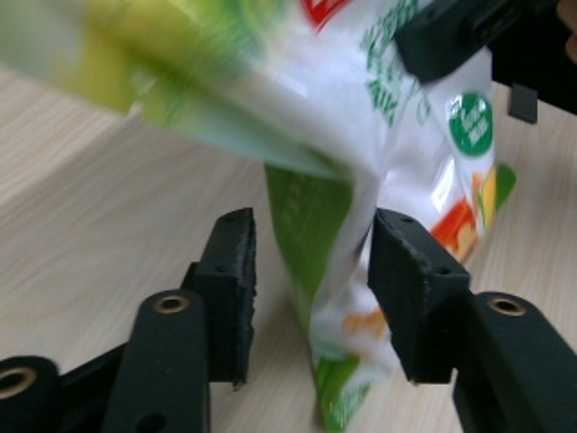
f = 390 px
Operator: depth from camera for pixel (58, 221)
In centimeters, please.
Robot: About 18.1 centimeters.
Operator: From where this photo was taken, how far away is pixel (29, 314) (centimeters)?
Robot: I'd say 15.5 centimeters.
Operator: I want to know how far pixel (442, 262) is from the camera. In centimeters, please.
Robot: I'd say 7.9 centimeters.
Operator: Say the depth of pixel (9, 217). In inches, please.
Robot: Roughly 7.0 inches.
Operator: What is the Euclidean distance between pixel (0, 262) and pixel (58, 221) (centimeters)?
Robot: Close to 2.9 centimeters.
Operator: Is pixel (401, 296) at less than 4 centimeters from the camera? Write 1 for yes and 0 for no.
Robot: 0
